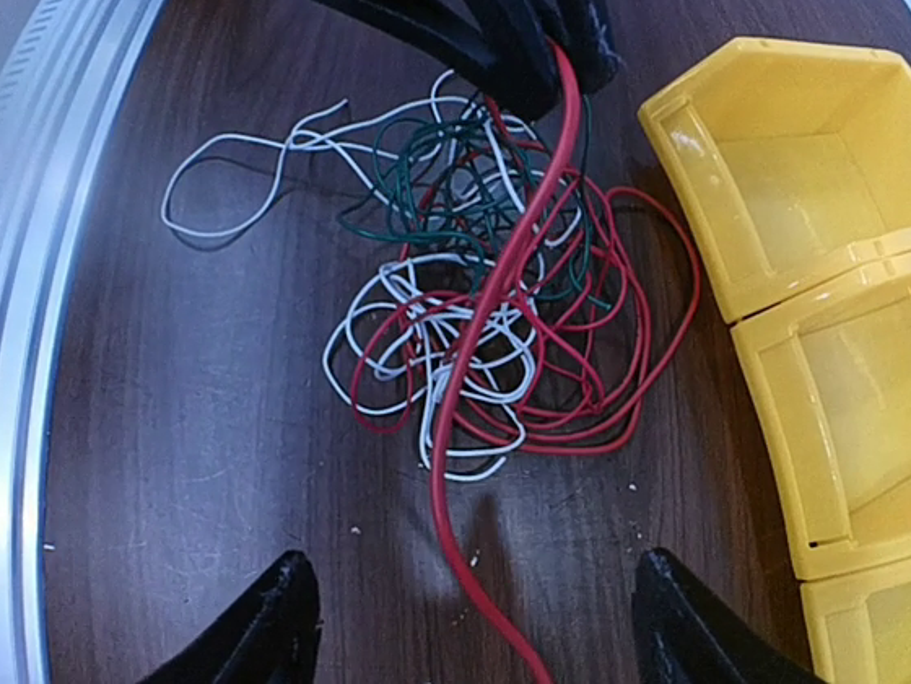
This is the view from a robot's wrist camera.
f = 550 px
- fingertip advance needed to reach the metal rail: 17.9 cm.
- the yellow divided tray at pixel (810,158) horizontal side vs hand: Right.
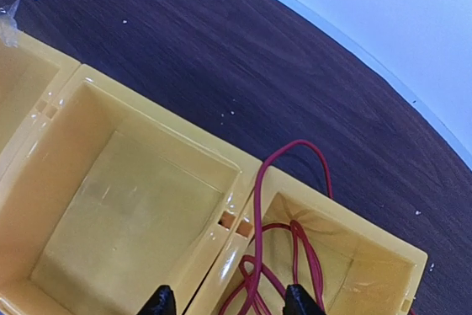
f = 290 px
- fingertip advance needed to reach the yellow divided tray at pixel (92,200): 10.3 cm.
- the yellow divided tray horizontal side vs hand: Left.
